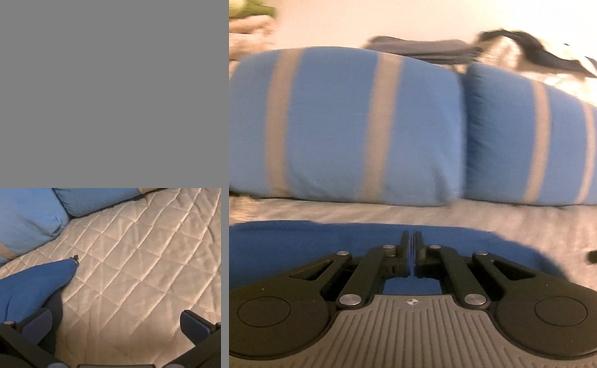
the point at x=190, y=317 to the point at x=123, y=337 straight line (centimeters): 13.9
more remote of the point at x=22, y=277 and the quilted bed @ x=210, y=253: point at x=22, y=277
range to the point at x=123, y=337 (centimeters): 24.2
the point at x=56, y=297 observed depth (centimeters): 33.4
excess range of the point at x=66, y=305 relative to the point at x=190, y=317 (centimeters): 20.4
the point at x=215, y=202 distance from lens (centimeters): 28.3
